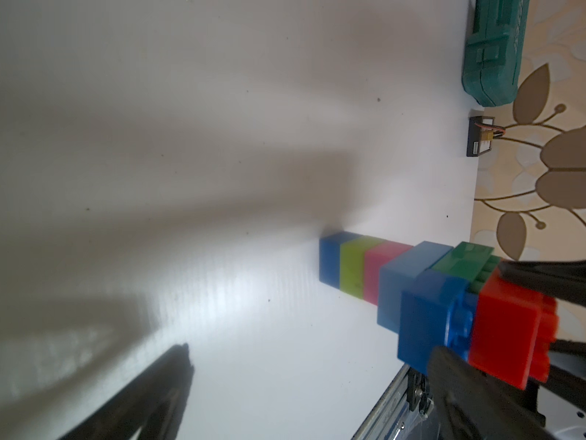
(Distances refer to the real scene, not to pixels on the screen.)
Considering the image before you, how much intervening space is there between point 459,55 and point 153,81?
1.374 ft

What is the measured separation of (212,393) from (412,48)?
0.311 meters

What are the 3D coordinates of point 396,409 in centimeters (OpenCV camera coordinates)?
(14.6, 24.7, 33.3)

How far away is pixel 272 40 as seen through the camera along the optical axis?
127 mm

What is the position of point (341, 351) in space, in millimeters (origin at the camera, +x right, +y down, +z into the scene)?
(44, 110, 216)

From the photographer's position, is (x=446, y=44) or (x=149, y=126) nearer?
(x=149, y=126)

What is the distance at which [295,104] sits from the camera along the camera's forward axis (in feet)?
0.465

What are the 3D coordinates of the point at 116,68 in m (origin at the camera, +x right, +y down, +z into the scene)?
(-0.059, -0.048, 0.088)

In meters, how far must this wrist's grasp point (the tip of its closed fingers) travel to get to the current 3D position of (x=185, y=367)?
0.047

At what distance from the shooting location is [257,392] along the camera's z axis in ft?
0.506

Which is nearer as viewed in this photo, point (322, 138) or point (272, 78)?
point (272, 78)

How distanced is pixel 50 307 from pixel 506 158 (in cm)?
74.0

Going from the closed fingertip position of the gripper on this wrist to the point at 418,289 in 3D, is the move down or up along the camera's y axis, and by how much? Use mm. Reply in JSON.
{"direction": "up", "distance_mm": 20}

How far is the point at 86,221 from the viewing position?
0.293 ft

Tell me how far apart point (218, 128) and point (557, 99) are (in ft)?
2.277

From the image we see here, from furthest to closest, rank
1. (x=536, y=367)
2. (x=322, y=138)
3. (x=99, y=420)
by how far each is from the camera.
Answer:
(x=322, y=138) → (x=536, y=367) → (x=99, y=420)

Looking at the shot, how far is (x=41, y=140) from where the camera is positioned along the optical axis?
7.9cm

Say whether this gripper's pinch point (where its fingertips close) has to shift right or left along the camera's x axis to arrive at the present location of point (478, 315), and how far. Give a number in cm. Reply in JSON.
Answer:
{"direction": "right", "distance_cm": 7.0}

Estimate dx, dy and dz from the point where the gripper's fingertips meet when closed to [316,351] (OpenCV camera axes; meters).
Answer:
(0.012, 0.045, 0.095)

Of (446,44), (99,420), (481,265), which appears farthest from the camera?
(446,44)

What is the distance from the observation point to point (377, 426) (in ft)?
0.968

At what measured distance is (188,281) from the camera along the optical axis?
4.56 inches

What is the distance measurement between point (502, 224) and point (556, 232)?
9.4 centimetres

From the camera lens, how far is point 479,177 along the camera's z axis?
572 mm

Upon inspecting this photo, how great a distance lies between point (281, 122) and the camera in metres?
0.137

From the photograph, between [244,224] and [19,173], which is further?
[244,224]

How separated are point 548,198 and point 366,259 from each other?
61.4 centimetres
